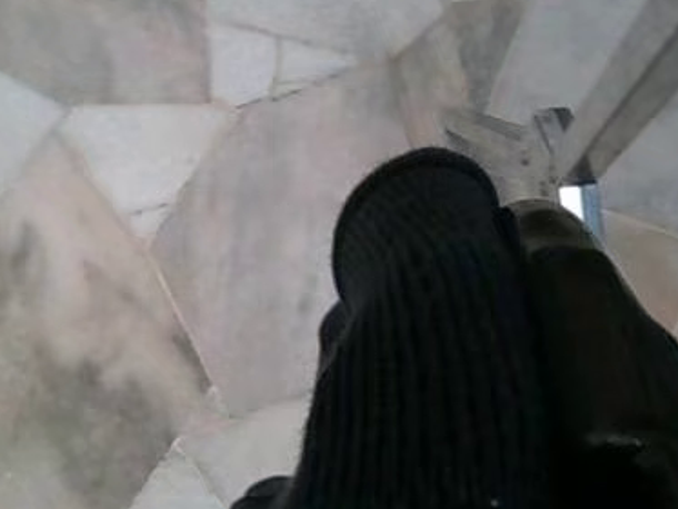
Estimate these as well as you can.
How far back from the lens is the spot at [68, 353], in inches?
approximately 28.5 in
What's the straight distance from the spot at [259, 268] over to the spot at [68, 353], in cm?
approximately 20.0 cm
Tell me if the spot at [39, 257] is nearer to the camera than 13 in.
no
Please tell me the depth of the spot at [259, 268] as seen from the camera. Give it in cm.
approximately 73.7 cm
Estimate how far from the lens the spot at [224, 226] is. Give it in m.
approximately 0.756 m
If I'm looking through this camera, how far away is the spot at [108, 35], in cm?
approximately 84.4 cm
